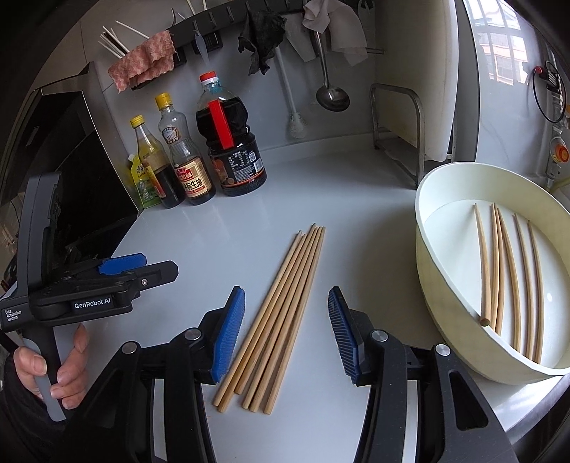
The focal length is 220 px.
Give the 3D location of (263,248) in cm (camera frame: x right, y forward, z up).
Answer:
(-3.2, 30.4, -0.7)

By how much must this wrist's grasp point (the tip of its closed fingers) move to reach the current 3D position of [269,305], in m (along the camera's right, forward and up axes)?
(-0.019, 0.098, -0.030)

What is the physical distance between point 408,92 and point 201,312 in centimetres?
42.8

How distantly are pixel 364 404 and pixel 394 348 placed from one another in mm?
118

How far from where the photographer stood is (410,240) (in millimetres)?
250

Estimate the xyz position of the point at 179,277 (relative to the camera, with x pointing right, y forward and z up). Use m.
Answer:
(-0.160, 0.300, -0.051)

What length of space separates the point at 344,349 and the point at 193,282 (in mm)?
255

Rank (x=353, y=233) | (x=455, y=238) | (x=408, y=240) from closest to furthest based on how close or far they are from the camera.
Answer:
(x=455, y=238) → (x=408, y=240) → (x=353, y=233)

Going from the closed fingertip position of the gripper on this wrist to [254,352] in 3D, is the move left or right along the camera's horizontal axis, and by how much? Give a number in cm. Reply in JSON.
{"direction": "left", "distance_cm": 3.1}

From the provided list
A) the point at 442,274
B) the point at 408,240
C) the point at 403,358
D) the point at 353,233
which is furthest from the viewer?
the point at 353,233

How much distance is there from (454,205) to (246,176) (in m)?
0.367

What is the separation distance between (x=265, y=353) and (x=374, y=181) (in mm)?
333

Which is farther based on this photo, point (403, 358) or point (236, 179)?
point (236, 179)

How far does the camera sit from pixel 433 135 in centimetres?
23.4

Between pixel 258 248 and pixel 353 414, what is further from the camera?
pixel 258 248

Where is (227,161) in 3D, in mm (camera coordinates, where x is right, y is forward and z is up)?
(-112, 385, 154)

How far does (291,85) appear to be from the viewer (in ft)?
1.304

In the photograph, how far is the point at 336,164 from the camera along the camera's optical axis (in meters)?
0.450

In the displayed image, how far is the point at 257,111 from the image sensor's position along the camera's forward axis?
0.443 metres

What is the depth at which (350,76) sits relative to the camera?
370 mm

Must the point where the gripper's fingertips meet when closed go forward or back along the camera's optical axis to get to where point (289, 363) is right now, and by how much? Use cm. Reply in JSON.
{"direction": "forward", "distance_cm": 5.1}

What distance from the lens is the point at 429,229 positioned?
0.723 feet

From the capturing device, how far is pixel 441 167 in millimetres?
210

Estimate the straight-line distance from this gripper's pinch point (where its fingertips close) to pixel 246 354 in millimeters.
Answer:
102

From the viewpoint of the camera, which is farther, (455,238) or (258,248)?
(258,248)

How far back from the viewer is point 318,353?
0.181m

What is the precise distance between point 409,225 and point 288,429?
0.916 ft
